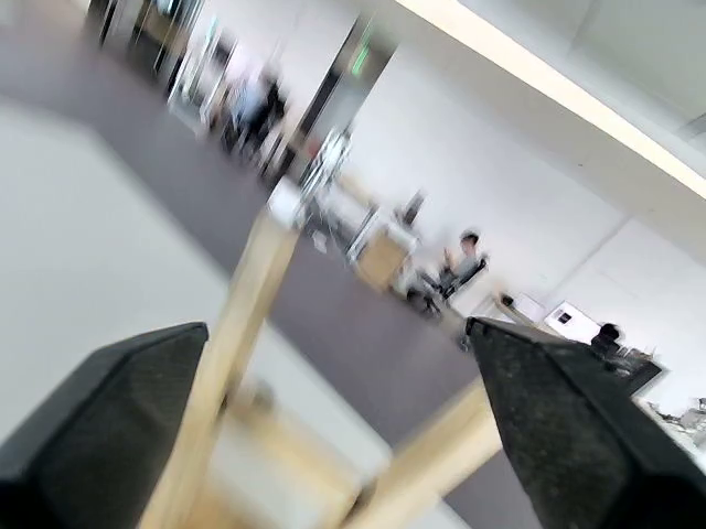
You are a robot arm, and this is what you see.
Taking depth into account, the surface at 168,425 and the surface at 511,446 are 8.2 cm apart.
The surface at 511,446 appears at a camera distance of 7.9 cm.
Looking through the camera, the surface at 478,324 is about 9.9 cm away.
